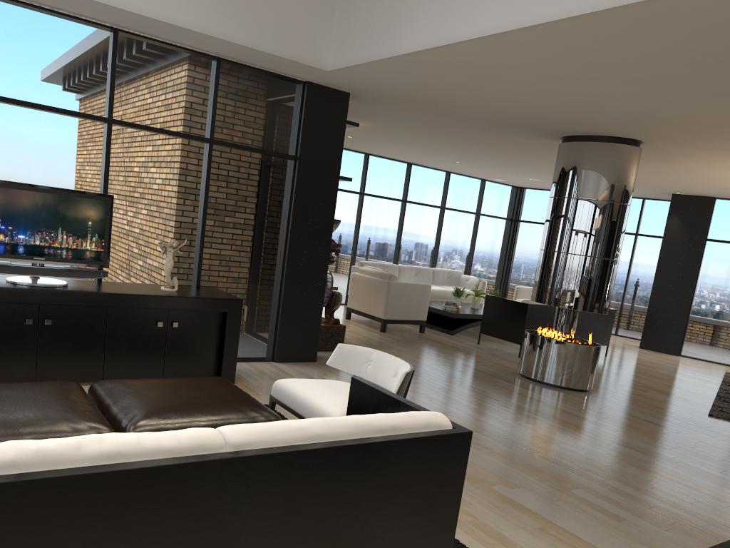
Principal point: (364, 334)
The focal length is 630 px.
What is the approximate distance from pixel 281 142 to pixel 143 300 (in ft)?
7.13

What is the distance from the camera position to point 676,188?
10.0 meters

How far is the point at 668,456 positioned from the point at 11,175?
18.4 ft

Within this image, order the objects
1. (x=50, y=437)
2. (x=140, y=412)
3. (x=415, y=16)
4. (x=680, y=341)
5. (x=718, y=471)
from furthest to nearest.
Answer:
1. (x=680, y=341)
2. (x=718, y=471)
3. (x=415, y=16)
4. (x=140, y=412)
5. (x=50, y=437)

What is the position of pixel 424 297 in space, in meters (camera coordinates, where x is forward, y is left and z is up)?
(9.44, -0.89, 0.56)

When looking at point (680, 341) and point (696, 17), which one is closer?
point (696, 17)

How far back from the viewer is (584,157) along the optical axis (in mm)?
6700

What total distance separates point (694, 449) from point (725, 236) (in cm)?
663

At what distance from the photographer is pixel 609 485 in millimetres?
4236

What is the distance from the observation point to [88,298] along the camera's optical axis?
4581mm

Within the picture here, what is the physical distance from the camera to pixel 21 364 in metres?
4.51

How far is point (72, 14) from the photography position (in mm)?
4775

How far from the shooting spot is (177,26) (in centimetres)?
466

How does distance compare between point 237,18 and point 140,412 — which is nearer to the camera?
point 140,412

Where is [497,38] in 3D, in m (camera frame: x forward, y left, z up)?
(3.94, -0.83, 1.85)

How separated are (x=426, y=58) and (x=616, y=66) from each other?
1315mm

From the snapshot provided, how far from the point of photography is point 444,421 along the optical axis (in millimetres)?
2488

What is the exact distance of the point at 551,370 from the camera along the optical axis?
704cm

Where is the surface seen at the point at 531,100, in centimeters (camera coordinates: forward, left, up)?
(544, -144, 202)

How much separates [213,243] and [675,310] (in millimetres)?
8487

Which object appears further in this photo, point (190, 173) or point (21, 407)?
point (190, 173)

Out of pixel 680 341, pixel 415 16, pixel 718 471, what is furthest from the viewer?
pixel 680 341

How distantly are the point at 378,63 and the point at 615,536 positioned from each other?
3779 mm
